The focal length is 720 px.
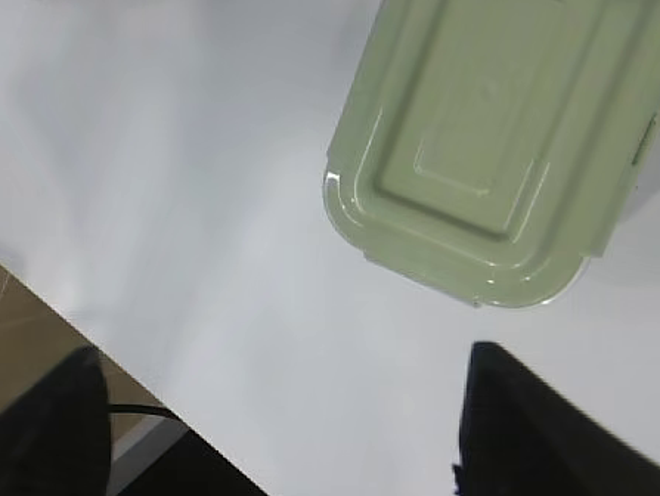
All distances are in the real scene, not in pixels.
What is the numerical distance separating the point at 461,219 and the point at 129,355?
23.1cm

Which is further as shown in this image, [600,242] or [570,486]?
[600,242]

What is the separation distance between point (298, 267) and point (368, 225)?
3.61 inches

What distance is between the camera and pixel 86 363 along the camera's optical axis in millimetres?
106

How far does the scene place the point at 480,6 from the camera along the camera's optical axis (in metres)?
0.263

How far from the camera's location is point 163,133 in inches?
15.73

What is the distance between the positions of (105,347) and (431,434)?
198 mm

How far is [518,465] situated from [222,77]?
0.321 m

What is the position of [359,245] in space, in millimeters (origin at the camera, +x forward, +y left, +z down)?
(285, -12, -1)

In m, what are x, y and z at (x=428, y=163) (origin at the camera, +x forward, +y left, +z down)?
(0.272, -0.037, -0.032)

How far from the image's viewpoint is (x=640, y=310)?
302mm

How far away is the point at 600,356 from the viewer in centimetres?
30.8

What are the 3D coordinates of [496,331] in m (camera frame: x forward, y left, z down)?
(0.325, -0.073, 0.037)

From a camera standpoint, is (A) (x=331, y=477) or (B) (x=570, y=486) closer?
(B) (x=570, y=486)

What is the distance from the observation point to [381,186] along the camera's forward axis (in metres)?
0.281

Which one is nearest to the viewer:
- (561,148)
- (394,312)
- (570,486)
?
(570,486)

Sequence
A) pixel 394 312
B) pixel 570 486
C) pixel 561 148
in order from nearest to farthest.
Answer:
pixel 570 486
pixel 561 148
pixel 394 312

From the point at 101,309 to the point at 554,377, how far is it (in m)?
0.253

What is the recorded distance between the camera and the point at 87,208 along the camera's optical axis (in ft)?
1.391

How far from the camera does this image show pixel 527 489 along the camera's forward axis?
0.094 meters

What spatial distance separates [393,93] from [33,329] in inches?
59.38

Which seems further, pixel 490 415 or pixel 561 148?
pixel 561 148

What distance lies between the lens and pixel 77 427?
102mm
